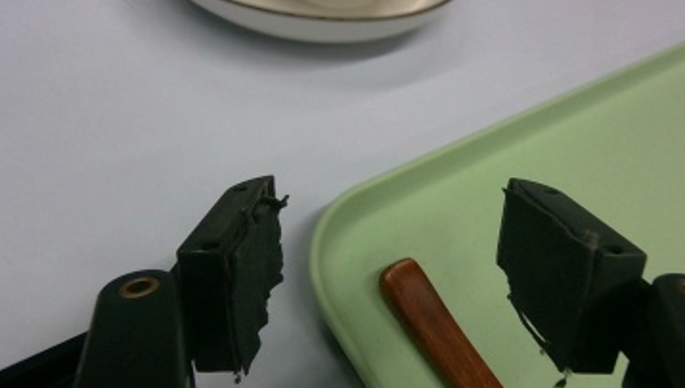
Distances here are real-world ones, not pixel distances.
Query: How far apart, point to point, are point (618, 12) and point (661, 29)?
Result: 3 cm.
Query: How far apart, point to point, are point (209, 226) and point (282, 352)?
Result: 7 cm.
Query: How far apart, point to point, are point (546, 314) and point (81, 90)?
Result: 19 cm.
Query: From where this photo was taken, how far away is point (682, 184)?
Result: 19 cm.
